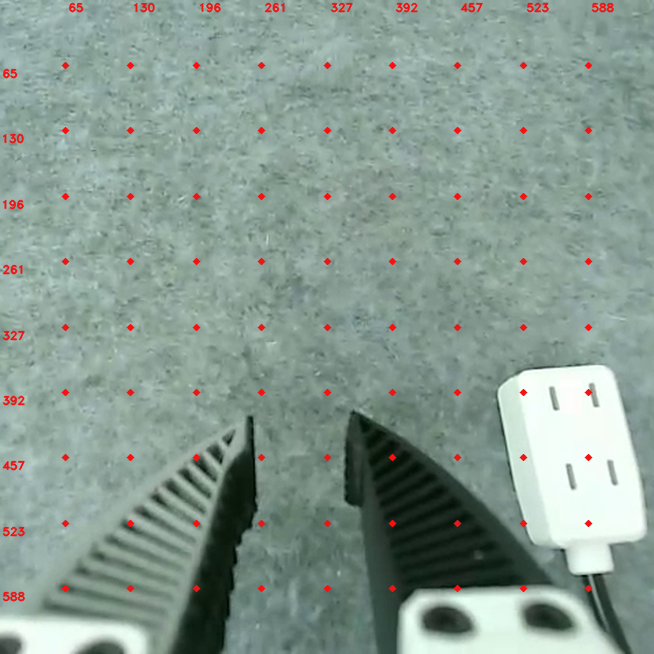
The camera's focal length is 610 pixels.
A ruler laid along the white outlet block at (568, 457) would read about 0.06 m.
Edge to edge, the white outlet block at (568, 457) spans 0.03 m.
